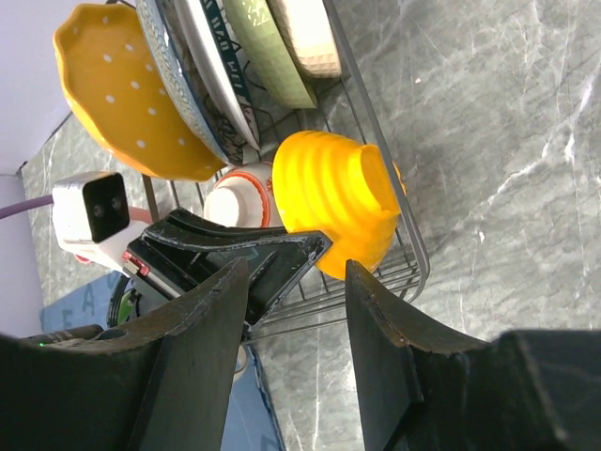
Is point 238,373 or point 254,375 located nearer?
point 238,373

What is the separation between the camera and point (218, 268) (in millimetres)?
256

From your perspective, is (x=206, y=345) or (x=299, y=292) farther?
(x=299, y=292)

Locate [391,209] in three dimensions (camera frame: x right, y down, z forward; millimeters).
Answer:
(57, -10, 254)

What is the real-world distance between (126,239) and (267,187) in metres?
0.145

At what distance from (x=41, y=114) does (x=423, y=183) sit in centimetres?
71.7

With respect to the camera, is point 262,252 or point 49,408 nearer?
point 49,408

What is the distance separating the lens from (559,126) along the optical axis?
0.285 meters

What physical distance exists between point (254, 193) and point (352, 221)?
5.68 inches

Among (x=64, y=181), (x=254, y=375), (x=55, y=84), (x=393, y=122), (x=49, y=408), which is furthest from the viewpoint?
(x=55, y=84)

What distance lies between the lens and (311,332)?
41.1 centimetres

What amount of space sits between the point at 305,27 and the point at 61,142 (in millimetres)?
651

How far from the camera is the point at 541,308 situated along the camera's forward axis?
0.293 meters

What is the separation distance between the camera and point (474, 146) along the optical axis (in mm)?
318

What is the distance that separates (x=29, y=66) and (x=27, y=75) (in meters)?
0.024

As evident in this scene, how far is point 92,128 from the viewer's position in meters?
0.311

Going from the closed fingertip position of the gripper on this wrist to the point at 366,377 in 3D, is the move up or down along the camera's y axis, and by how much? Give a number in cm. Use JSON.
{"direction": "down", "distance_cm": 2.0}

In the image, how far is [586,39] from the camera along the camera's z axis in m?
0.275

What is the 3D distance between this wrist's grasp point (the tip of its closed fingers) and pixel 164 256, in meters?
0.131

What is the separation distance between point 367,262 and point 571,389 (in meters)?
0.238

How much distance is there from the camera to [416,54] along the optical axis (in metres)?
0.342

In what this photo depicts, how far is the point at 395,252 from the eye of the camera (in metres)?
0.357

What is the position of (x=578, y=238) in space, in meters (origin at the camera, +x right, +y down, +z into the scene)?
(0.207, 0.011, 0.279)

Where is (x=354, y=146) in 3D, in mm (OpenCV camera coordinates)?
(34, -56, 268)

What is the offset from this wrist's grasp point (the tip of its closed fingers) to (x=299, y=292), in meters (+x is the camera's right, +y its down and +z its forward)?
(-0.005, 0.060, 0.269)

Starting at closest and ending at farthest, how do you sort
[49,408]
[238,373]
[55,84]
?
[49,408], [238,373], [55,84]

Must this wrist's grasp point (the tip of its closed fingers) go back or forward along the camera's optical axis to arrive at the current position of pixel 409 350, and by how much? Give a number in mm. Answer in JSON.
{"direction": "back", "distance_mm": 89}
